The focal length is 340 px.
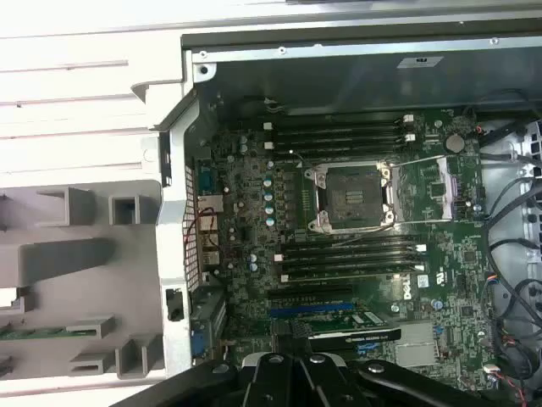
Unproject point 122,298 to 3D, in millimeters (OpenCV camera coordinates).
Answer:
(-160, 98, 363)

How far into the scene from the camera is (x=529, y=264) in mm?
378

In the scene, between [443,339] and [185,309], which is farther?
[443,339]

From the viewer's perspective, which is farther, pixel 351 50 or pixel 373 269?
pixel 373 269

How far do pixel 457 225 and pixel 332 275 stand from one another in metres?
0.149

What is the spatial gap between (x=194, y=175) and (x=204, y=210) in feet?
0.119

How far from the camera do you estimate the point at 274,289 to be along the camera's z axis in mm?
354

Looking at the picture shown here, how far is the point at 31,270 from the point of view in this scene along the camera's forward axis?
23.7 cm

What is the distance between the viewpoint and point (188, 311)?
206 mm

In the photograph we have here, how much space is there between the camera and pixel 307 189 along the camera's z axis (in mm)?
362

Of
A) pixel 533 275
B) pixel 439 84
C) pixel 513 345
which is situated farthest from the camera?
pixel 533 275

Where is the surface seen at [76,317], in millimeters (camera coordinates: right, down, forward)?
(-210, 119, 361)

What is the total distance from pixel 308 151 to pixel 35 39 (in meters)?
0.336

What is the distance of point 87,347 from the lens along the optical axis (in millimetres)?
359

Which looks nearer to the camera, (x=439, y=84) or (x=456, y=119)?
(x=439, y=84)

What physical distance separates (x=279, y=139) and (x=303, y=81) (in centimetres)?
9.7

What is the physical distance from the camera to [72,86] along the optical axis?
37.7cm

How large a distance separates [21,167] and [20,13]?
177 mm

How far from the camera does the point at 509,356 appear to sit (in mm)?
359

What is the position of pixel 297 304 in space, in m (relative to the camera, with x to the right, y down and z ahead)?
(0.030, 0.103, 0.358)

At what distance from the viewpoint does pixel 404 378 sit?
0.343 feet

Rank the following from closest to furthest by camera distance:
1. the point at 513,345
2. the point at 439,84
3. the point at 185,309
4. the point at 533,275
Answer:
the point at 185,309, the point at 439,84, the point at 513,345, the point at 533,275

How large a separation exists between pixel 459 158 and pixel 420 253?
115 mm
